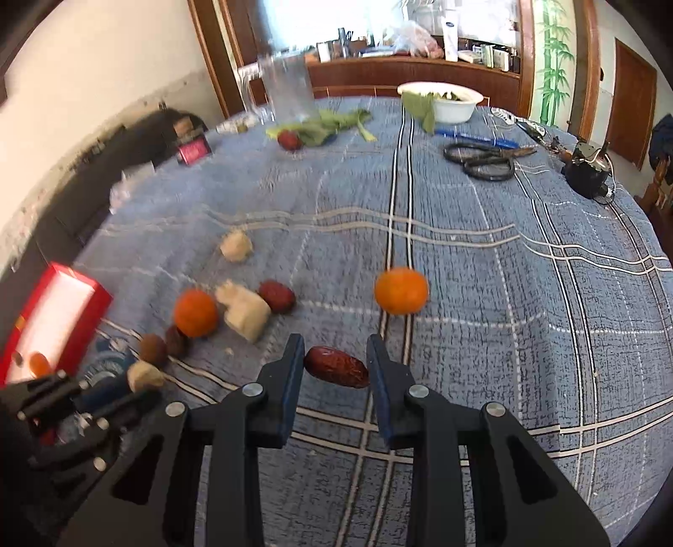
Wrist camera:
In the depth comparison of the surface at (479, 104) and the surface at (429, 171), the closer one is the surface at (429, 171).
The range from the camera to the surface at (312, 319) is 16 cm.
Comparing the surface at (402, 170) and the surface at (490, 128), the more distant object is the surface at (490, 128).
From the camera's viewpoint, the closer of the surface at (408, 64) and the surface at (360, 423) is the surface at (360, 423).
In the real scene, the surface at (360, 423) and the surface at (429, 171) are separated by 25 cm, point to point.
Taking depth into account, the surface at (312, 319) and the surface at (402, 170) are 17 cm apart.
